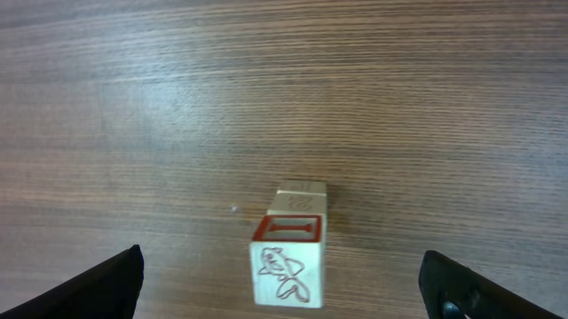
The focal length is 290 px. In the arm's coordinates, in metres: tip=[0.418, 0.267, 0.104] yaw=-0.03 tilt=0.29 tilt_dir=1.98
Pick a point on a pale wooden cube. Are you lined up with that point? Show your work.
Pale wooden cube: at (287, 245)
Going straight down, the gripper lands at: (291, 223)
Gap right in the image ~ -0.001 m
Gap up in the image ~ -0.004 m
Image right, in the arm's axes = (cos(yaw), sin(yaw)) = (cos(-0.03), sin(-0.03)) = (1.000, -0.030)
Image up, in the arm's axes = (-sin(yaw), cos(yaw)) = (0.030, 1.000)
Move = gap right * image right + gap up * image up = -0.001 * (1.000, -0.030) + (-0.004) * (0.030, 1.000) = (-0.001, -0.004) m
Goal = tip + move = (0.418, 0.267) + (-0.001, -0.004) = (0.417, 0.263) m
Distance to move = sqrt((-0.001)**2 + (-0.004)**2) = 0.004 m
Lined up (within 0.02 m)? 0.004 < 0.02, so yes
